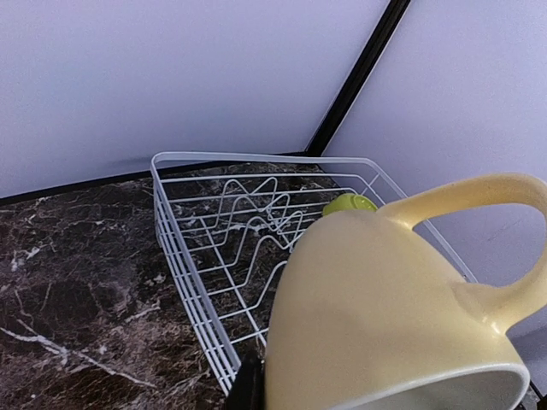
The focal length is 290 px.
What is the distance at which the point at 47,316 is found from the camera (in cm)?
22.4

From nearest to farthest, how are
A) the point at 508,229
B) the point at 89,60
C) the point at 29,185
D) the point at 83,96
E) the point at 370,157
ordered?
1. the point at 89,60
2. the point at 83,96
3. the point at 29,185
4. the point at 508,229
5. the point at 370,157

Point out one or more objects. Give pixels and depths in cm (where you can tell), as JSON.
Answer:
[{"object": "pale yellow mug", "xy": [385, 316], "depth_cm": 6.3}, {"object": "lime-green bowl", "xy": [348, 203]}, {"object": "marbled table", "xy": [68, 273], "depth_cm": 26.7}, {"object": "white wire dish rack", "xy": [255, 157]}]

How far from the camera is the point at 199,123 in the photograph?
0.47 metres

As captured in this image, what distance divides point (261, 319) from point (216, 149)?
331mm

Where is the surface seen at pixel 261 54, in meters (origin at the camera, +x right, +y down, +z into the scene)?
(-0.007, -0.248, 0.437)

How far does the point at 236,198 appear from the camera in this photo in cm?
47.5

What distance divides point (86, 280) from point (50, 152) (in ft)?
0.62

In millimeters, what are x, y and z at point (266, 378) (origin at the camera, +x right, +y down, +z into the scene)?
(0, 49, 73)

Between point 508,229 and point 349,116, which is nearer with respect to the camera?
point 508,229

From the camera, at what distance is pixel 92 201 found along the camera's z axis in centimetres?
35.0

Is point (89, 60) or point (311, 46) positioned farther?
point (311, 46)

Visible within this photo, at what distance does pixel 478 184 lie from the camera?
0.08 meters

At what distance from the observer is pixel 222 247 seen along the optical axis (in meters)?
0.39

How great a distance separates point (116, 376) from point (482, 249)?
2.140 feet

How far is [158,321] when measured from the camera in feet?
0.92

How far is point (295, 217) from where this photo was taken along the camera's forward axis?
1.634ft

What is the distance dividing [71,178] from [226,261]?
26.6 centimetres
